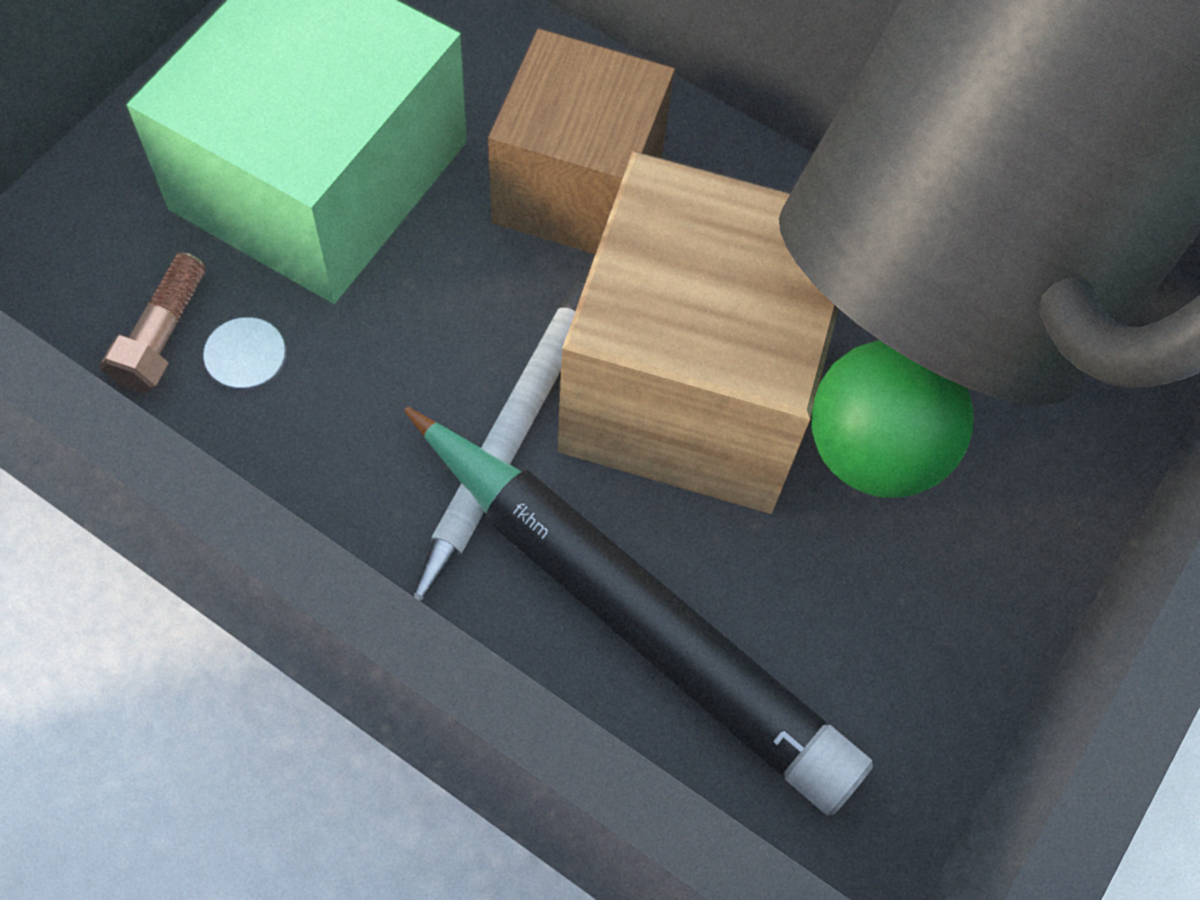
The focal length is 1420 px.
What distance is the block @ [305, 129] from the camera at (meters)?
Depth: 0.319 m.
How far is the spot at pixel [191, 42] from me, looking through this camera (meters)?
Its depth is about 0.328 m.
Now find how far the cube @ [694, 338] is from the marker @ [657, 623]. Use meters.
About 0.061 m, straight-line.
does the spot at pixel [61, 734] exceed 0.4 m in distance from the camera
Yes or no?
No
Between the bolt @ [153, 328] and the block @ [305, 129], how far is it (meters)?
0.059 m
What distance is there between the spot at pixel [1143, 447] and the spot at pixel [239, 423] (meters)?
Roughly 0.215 m.
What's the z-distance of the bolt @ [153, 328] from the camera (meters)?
I'd estimate 0.331 m.
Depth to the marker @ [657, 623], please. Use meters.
The marker @ [657, 623] sits about 0.301 m away.
